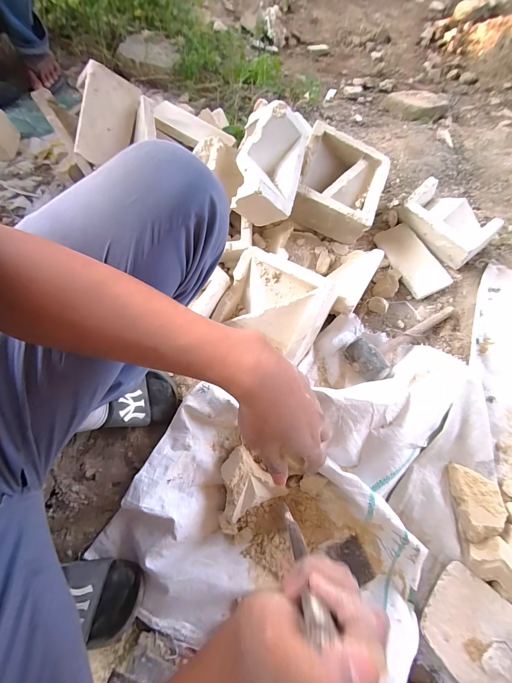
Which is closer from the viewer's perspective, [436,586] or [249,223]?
[436,586]

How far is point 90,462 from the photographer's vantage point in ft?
1.91

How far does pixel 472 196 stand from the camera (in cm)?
82.2

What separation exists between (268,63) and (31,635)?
1.40 metres

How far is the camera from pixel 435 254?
73.7 cm

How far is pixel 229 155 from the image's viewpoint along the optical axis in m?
0.63

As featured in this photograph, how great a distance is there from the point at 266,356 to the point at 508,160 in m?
1.11

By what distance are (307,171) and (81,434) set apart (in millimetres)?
741

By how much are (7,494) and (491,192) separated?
1.23 meters

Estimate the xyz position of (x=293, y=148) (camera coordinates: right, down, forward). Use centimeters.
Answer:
(8.0, -40.7, 60.7)

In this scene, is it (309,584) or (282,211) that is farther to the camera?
(282,211)

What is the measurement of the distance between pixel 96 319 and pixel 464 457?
676mm

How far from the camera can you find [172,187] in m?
0.26

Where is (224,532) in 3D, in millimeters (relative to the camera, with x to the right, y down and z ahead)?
(-54, 336, 527)

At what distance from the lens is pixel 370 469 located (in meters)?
0.52

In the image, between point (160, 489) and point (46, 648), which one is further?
point (160, 489)

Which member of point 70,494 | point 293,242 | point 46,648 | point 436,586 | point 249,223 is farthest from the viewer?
point 293,242

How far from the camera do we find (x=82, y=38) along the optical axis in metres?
0.93

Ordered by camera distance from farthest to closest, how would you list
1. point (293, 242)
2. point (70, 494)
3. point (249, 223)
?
point (293, 242), point (249, 223), point (70, 494)

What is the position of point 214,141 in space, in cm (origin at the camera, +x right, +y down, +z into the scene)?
(-8.8, -42.5, 61.5)

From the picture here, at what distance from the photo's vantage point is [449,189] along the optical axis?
0.83 meters

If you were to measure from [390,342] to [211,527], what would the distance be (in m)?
0.51

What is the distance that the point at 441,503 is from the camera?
0.53 meters
